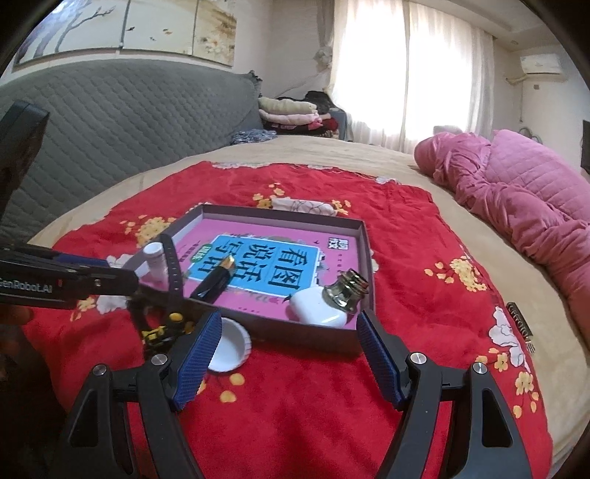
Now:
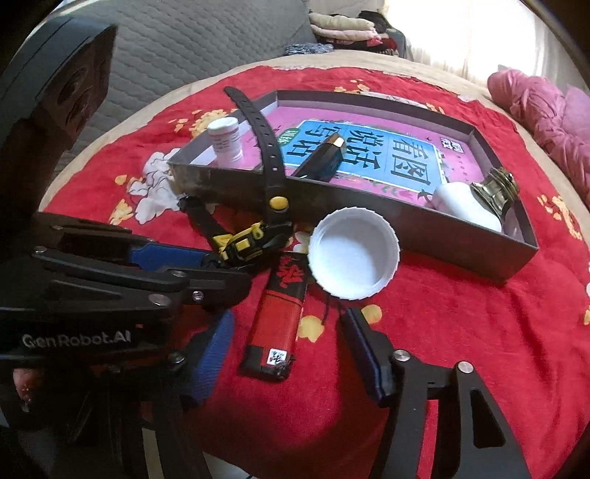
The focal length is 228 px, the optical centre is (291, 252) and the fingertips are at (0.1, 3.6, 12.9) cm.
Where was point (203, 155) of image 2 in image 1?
[141, 267]
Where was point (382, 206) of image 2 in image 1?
[242, 317]
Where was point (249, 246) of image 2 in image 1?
[155, 338]
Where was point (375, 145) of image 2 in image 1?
[264, 258]
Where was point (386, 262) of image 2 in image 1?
[242, 352]
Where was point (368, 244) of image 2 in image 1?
[234, 339]
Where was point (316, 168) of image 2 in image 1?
[207, 288]
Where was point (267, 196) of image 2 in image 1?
[168, 312]
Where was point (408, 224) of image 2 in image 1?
[260, 326]
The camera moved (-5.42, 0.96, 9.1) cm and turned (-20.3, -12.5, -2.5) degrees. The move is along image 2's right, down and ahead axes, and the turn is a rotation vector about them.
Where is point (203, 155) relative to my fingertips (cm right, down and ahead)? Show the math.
Match in image 1: (141, 267)
Lens distortion: too large to triangulate
Estimated depth ≈ 20.6 cm
Right of the camera ≈ -8.9 cm
Down from the camera ≈ -10.0 cm
From the fingertips = (right, down, depth) − fingertips = (-8.9, -10.0, 20.6) − (0.1, 3.6, 12.9) = (-9.0, -13.6, 7.7) cm
Between the fingers? no
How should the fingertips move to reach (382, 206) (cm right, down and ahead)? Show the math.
Match in image 1: (242, 317)
Lens distortion: too large to triangulate
Estimated depth ≈ 11.9 cm
Right of the camera ≈ 5.2 cm
Down from the camera ≈ -2.6 cm
From the fingertips = (right, down, depth) − fingertips = (5.2, -2.6, 11.9) − (0.1, 3.6, 12.9) = (5.1, -6.2, -1.0) cm
Between the fingers? no
